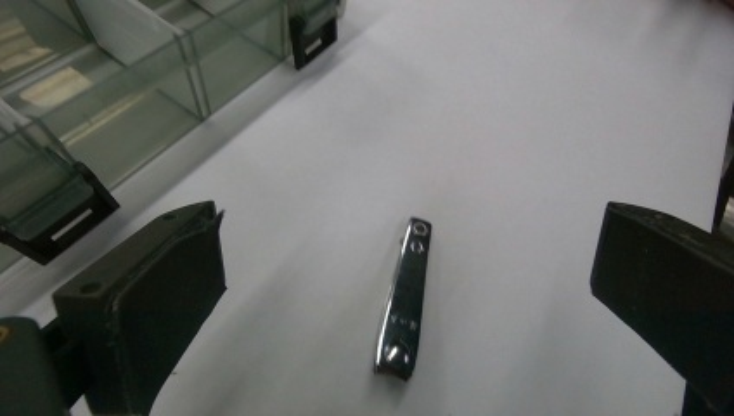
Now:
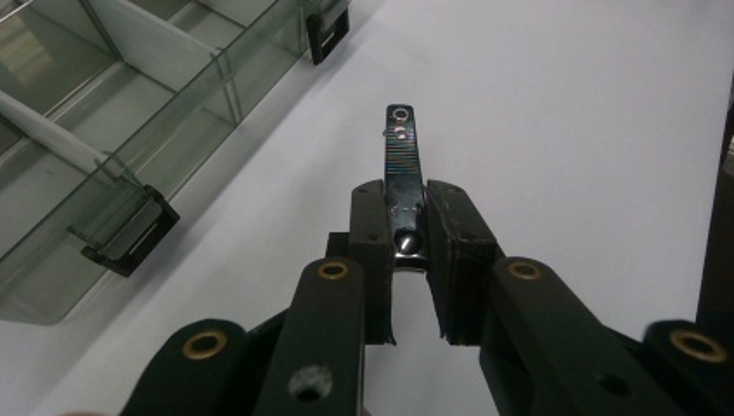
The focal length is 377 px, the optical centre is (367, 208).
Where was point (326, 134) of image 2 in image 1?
[297, 139]
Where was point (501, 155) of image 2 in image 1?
[482, 180]
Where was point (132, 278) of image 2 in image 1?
[51, 267]
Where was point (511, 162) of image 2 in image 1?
[492, 188]
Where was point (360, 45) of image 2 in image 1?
[348, 57]
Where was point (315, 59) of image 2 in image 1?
[297, 64]
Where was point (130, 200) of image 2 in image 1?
[54, 174]
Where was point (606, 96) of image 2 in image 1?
[598, 133]
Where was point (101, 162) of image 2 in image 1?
[21, 125]
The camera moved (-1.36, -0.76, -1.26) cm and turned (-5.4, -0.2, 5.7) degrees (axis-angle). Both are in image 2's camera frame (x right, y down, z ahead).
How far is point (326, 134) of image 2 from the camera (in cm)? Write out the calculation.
Same point in image 1: (297, 139)
Lens distortion: small
With the camera's turn undone = (297, 139) rotated by (5.4, 0.2, -5.7) degrees = (288, 109)
Disparity in x = 288 - 326 = -38 px
Pixels from centre = 288 - 367 = -79 px
Depth = (focal length * move right - pixels from centre * move ahead) / disparity = (377 * (-1.36) - (-79) * (-1.26)) / (-38) = (-512.72 - 99.54) / (-38) = -612.26 / (-38) = 16.1 cm
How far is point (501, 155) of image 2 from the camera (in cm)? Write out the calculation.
Same point in image 1: (482, 180)
Lens distortion: small
With the camera's turn undone = (482, 180) rotated by (5.4, 0.2, -5.7) degrees = (480, 132)
Disparity in y = 132 - 155 = -23 px
Pixels from centre = 132 - 208 = -76 px
Depth = (focal length * move down - pixels from centre * move ahead) / disparity = (377 * (-0.76) - (-76) * (-1.26)) / (-23) = (-286.52 - 95.76) / (-23) = -382.28 / (-23) = 16.6 cm
